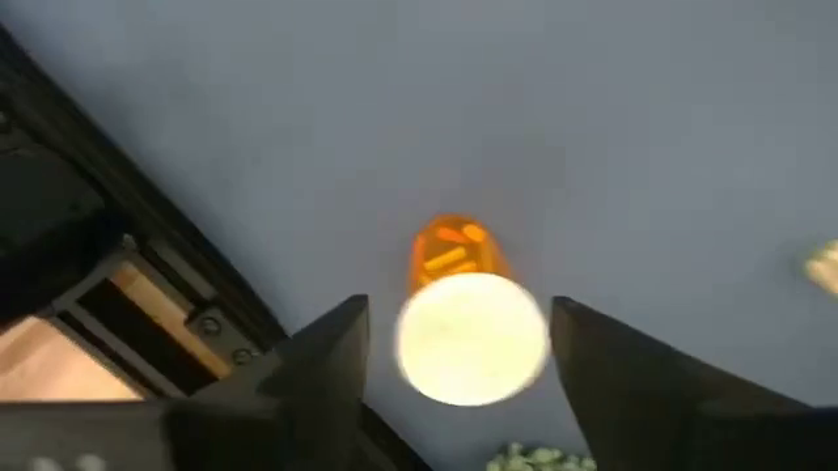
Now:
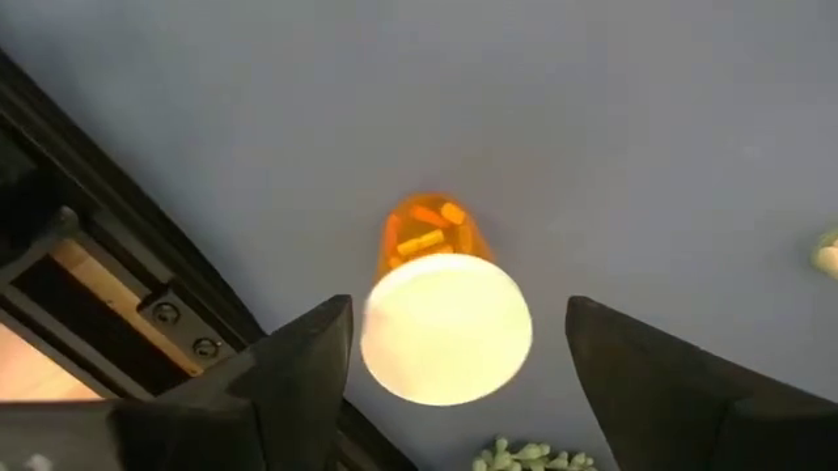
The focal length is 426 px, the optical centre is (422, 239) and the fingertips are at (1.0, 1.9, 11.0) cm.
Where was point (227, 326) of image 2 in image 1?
[262, 338]
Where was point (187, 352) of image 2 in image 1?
[227, 362]
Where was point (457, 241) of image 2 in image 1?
[479, 257]
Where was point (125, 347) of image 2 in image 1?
[170, 357]
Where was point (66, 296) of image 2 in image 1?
[118, 311]
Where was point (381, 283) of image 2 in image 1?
[412, 299]
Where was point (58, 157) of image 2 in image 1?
[123, 196]
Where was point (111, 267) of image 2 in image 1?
[162, 286]
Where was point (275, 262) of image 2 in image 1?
[306, 278]
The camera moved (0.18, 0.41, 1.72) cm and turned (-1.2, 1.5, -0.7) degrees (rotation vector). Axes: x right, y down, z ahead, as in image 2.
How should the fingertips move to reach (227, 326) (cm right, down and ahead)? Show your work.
Same point in image 1: (262, 338)
Lens distortion: small
With the camera's turn undone = (262, 338) rotated by (1.2, -1.5, 0.7) degrees = (249, 328)
Parallax in x = 249 - 227 = 22 px
Pixels from centre = 249 - 422 = -173 px
Depth = (focal length × move right - pixels from centre × move ahead) / parallax = (426 × 0.18 - (-173) × 1.72) / 22 = (76.68 - (-297.56)) / 22 = 374.24 / 22 = 17.0 cm
Right of the camera = (x - centre x) × depth / focal length = (227 - 422) × 17.0 / 426 = -7.8 cm
Down from the camera = (y - centre y) × depth / focal length = (326 - 239) × 17.0 / 426 = 3.5 cm
Offset = (right, down, depth) - fingertips = (-7.8, 3.5, 17.0) - (1.0, 1.9, 11.0) = (-8.8, 1.6, 6.0) cm
Between the fingers? no
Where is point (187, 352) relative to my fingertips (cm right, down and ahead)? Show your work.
Same point in image 1: (227, 362)
Lens distortion: small
With the camera's turn undone = (227, 362) rotated by (1.2, -1.5, 0.7) degrees = (213, 351)
Parallax in x = 213 - 187 = 26 px
Pixels from centre = 213 - 422 = -209 px
Depth = (focal length × move right - pixels from centre × move ahead) / parallax = (426 × 0.18 - (-209) × 1.72) / 26 = (76.68 - (-359.48)) / 26 = 436.16 / 26 = 16.8 cm
Right of the camera = (x - centre x) × depth / focal length = (187 - 422) × 16.8 / 426 = -9.3 cm
Down from the camera = (y - centre y) × depth / focal length = (352 - 239) × 16.8 / 426 = 4.5 cm
Offset = (right, down, depth) - fingertips = (-9.3, 4.5, 16.8) - (1.0, 1.9, 11.0) = (-10.3, 2.6, 5.8) cm
Between the fingers? no
